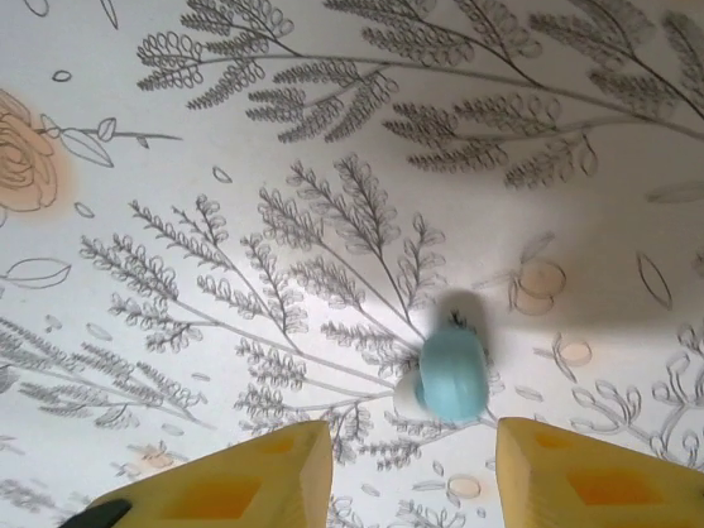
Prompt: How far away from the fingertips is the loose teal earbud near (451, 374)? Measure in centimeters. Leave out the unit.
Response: 1.6

